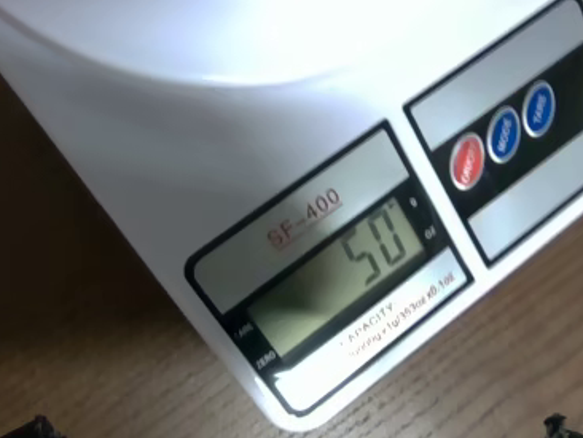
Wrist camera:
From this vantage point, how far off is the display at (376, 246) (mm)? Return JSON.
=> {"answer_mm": 145}
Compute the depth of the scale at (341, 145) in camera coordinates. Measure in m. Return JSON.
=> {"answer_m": 0.14}
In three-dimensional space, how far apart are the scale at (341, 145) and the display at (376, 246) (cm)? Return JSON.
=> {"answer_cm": 3}
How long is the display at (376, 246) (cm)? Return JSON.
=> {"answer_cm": 5}
